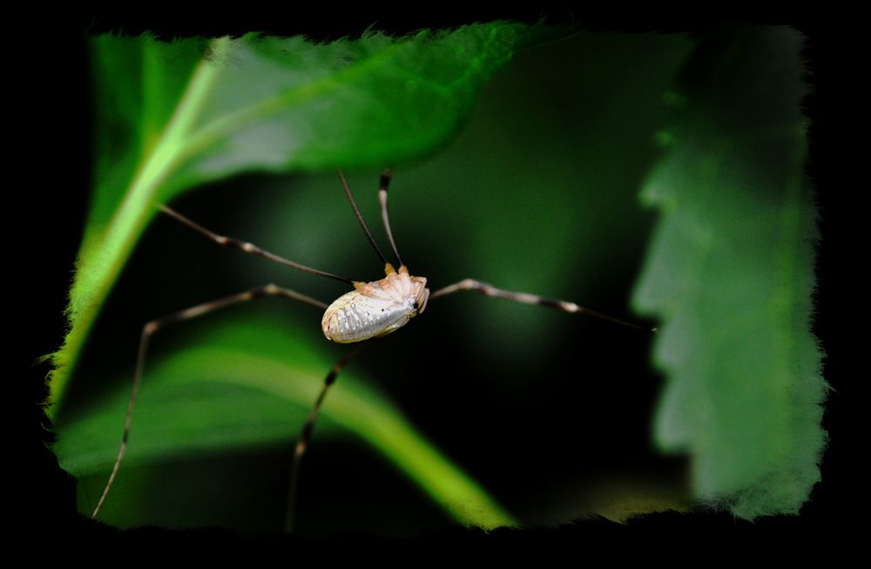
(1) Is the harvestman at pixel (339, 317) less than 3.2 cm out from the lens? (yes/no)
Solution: No
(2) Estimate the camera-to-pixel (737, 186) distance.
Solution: 5.8 cm
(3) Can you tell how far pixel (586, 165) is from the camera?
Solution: 7.0 cm
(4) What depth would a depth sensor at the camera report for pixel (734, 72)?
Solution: 5.6 cm
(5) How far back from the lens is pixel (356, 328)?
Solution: 5.9 cm
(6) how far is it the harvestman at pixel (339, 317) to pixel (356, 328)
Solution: 0.1 cm
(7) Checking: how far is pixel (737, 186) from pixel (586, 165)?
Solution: 1.4 cm
